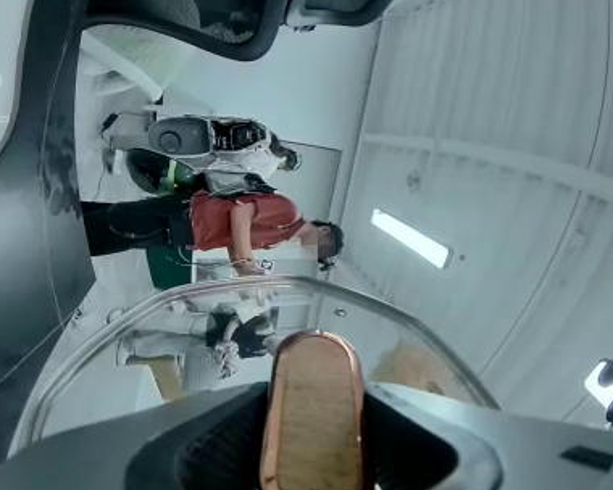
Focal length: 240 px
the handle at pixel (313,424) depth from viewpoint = 0.08 metres.
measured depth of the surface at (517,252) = 1.44 metres.
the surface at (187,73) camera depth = 2.36 metres.
